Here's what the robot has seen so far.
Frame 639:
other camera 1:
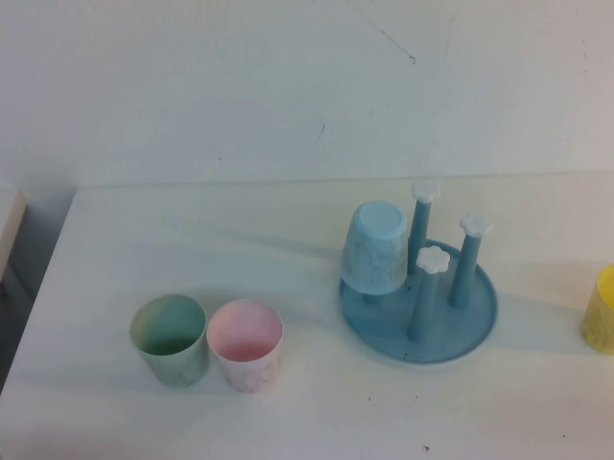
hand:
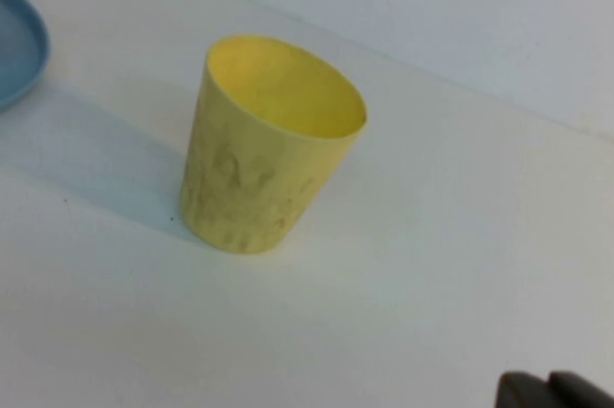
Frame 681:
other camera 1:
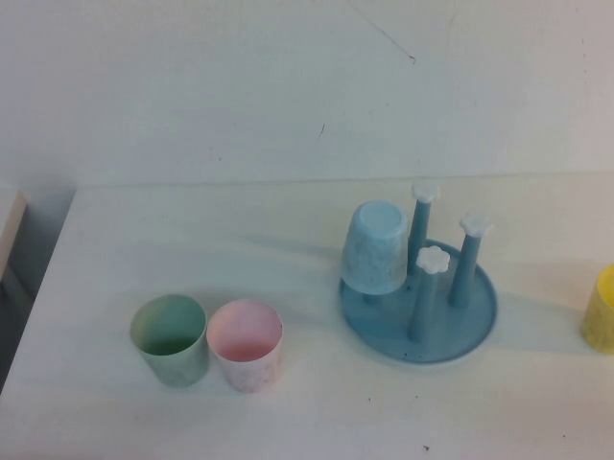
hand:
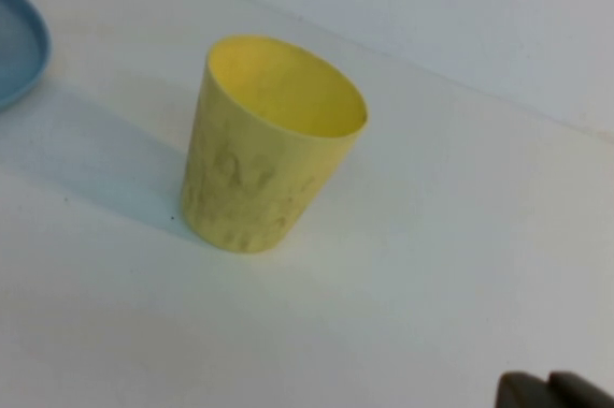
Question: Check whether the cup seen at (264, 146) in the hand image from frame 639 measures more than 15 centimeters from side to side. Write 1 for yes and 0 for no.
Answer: 0

